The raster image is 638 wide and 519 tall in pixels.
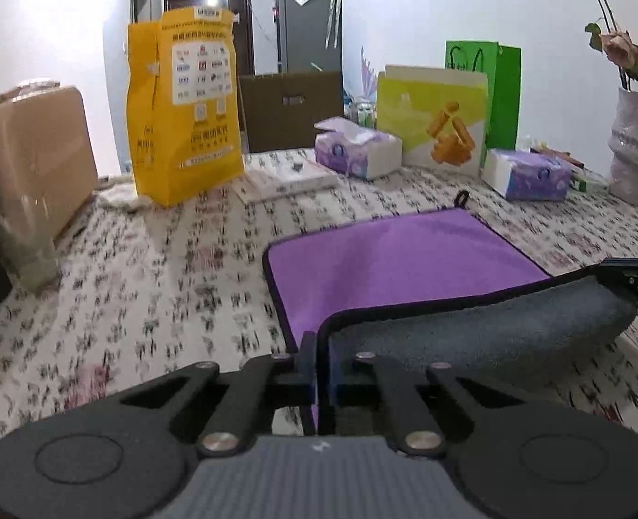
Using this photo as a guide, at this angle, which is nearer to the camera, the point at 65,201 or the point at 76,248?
the point at 76,248

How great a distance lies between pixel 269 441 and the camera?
59 mm

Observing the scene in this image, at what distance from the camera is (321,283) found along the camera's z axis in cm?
32.2

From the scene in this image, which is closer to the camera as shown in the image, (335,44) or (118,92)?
(118,92)

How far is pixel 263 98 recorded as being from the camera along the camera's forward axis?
3.887 feet

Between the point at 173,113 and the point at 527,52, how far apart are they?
106.5 cm

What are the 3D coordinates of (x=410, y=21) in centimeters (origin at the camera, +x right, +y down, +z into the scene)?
(49.2, -127.9, 150.3)

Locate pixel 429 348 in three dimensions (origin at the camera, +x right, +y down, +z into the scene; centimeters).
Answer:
(6.0, 4.9, 18.0)

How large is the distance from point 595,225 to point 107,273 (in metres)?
0.70

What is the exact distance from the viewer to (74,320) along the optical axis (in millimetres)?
286

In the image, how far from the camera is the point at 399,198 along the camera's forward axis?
1.660 ft

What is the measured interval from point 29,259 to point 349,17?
3006mm

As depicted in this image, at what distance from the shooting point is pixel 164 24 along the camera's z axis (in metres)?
0.38

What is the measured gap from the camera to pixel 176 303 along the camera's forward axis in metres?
0.31

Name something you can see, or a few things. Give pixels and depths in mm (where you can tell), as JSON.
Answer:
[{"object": "patterned tablecloth", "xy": [139, 298], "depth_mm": 320}, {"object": "vase", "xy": [636, 149]}, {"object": "glass", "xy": [23, 242]}, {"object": "yellow bag", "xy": [183, 107], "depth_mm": 446}, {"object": "purple towel", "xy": [399, 261], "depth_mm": 353}]

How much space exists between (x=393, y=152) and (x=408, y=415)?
580mm

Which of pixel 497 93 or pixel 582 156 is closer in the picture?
pixel 497 93

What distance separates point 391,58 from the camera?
6.116ft
